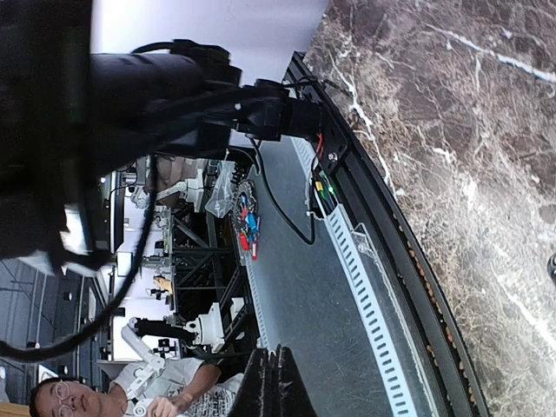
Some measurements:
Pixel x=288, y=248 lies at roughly 56 cm from the camera.
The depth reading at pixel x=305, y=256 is 50 cm.
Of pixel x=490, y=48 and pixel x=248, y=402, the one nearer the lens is pixel x=248, y=402.
